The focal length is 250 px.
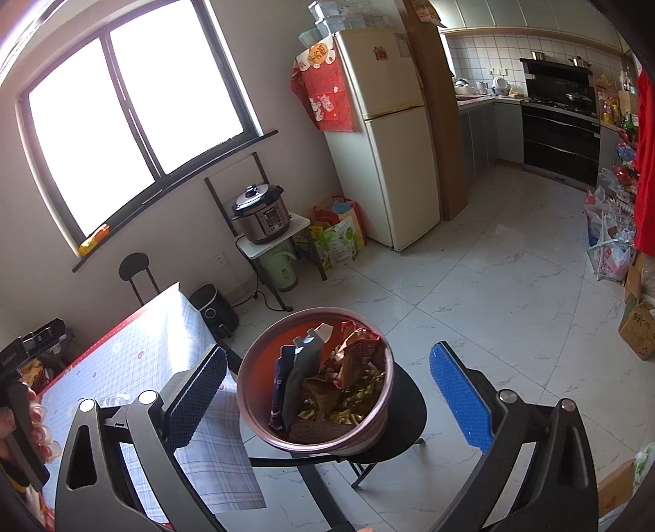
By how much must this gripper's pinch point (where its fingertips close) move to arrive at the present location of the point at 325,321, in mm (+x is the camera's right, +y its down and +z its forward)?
(-3, 53, 324)

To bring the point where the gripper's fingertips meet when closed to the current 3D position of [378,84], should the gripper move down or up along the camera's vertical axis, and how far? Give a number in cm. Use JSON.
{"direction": "up", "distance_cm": 96.8}

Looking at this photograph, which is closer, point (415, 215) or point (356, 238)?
point (415, 215)

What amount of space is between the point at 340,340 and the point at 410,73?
1427 mm

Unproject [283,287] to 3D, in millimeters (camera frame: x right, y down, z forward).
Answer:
(-276, 97, 1600)

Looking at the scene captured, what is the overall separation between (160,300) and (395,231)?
4.180 ft

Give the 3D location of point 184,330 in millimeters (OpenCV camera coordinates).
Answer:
(-306, 126, 475)

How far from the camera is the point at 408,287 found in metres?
1.351

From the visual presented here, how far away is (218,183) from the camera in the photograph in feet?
4.448

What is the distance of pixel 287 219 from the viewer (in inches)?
52.08

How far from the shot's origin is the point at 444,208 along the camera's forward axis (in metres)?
1.621

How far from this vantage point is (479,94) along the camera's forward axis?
6.258 ft

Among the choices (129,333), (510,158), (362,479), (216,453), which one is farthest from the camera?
(510,158)

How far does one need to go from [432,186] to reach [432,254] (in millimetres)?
447

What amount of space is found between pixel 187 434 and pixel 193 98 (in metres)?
1.769

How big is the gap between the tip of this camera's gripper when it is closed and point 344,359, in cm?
22.8

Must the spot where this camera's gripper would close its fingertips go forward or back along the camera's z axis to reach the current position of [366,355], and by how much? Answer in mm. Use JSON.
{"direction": "forward", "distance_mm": 232}

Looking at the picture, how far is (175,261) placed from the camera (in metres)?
1.377

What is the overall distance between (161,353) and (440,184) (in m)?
1.746

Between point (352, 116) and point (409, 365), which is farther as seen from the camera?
point (352, 116)

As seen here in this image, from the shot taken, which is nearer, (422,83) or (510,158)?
(422,83)

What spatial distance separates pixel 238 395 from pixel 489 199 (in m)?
2.182

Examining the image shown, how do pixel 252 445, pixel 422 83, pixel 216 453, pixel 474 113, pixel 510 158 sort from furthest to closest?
pixel 510 158, pixel 474 113, pixel 422 83, pixel 252 445, pixel 216 453

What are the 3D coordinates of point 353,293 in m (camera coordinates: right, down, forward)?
(0.157, 0.125, 1.446)

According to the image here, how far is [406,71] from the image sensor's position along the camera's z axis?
3.285 ft

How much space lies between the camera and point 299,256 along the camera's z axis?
1738 millimetres

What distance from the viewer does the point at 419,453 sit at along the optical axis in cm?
70.2
